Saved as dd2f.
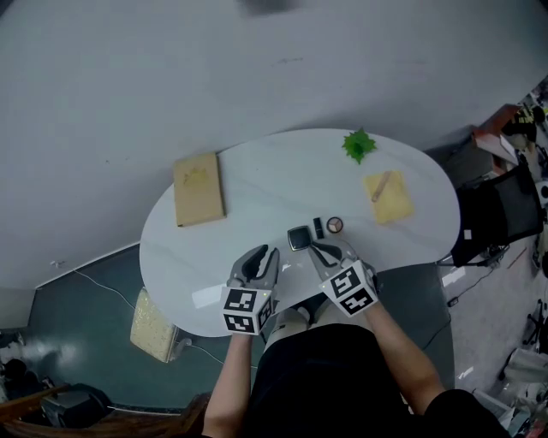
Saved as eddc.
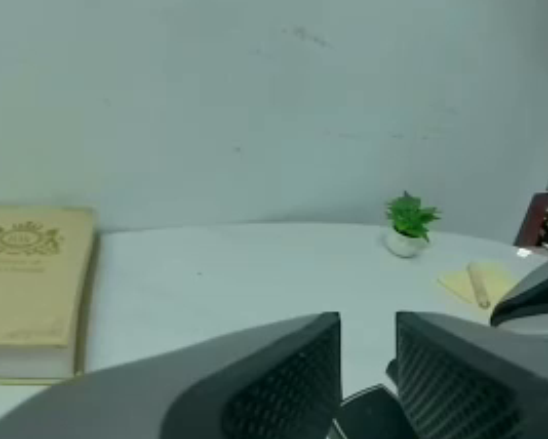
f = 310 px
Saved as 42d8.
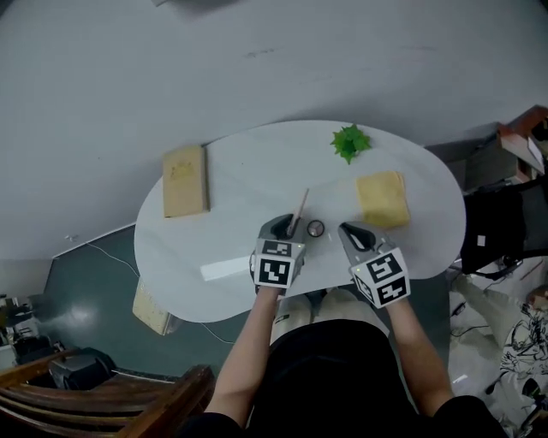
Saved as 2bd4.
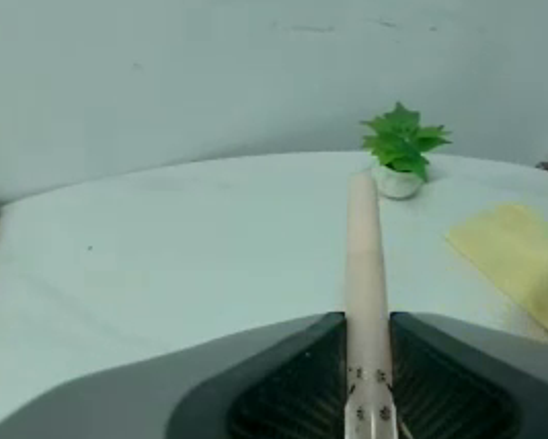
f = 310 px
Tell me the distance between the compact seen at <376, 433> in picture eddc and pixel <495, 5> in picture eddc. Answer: approximately 0.952 meters
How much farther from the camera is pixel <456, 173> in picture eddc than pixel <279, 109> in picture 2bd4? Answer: 0.385 meters
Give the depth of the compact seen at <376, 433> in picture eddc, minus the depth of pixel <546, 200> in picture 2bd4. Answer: -0.125 meters
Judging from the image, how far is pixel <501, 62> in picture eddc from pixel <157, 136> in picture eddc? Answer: approximately 0.937 meters
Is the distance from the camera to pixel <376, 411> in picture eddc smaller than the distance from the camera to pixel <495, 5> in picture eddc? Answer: yes
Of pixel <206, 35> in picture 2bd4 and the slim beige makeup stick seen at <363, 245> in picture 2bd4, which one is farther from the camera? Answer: pixel <206, 35> in picture 2bd4
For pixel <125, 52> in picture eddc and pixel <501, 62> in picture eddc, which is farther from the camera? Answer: pixel <501, 62> in picture eddc
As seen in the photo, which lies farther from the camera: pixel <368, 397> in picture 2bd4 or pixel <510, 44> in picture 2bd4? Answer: pixel <510, 44> in picture 2bd4
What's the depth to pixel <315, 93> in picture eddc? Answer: approximately 0.479 meters
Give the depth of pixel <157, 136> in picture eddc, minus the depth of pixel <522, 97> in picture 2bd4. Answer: -0.250 meters
